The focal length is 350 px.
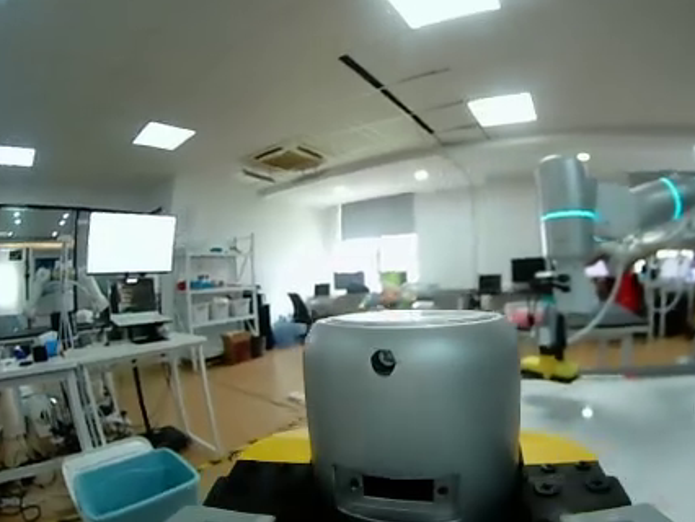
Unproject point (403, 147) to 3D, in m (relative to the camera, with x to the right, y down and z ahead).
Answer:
(0.668, -1.448, 4.199)

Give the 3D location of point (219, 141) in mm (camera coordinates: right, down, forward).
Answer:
(-1517, -1356, 3622)

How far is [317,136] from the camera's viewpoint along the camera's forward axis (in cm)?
376.2

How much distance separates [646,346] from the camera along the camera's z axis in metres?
2.701

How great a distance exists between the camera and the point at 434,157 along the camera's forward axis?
13.698 feet

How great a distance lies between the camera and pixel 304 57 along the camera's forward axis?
2.267 m

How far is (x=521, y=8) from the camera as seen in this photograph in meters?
1.538

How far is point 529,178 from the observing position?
179.43 inches

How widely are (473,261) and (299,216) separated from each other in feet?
10.382

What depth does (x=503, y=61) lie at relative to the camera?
2.174 meters

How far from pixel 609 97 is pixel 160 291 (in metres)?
5.923

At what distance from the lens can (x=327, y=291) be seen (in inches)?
236.84

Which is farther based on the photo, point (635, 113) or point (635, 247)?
point (635, 113)

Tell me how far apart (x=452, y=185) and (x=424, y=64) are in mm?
3001

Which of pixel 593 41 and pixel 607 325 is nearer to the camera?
pixel 607 325

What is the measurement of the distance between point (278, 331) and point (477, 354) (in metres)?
5.525

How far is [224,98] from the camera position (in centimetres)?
273.9

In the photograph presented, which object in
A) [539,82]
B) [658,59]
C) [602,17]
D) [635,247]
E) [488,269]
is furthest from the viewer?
[488,269]

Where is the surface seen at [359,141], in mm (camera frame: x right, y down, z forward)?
(102, -1433, 3982)

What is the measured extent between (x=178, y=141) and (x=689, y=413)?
13.915 ft

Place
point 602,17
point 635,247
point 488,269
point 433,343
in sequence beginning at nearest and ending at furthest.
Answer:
point 433,343 → point 635,247 → point 602,17 → point 488,269

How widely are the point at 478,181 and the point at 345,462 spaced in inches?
212.78

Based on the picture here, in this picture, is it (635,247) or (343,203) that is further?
(343,203)
